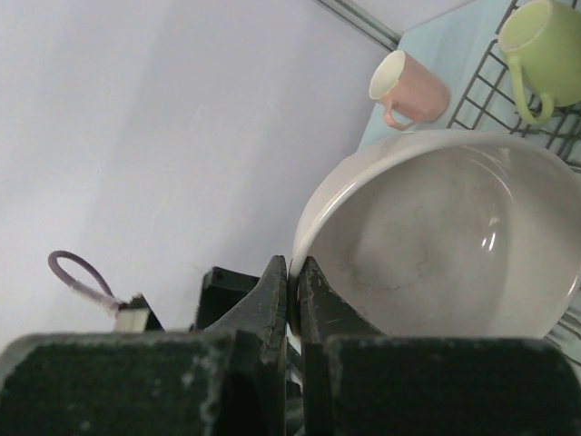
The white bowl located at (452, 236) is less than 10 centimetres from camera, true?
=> No
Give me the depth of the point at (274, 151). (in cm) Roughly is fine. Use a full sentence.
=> Looking through the camera, the point at (274, 151) is about 82 centimetres away.
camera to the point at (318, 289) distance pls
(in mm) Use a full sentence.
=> Along the camera's viewing axis, the point at (318, 289) is 107 millimetres out.
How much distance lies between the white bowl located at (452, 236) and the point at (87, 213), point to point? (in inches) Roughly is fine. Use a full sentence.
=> distance from the white bowl located at (452, 236) to the point at (87, 213) is roughly 27 inches
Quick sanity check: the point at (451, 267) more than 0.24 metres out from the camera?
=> No
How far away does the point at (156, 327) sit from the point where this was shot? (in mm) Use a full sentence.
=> The estimated depth of the point at (156, 327) from the camera is 299 millimetres.
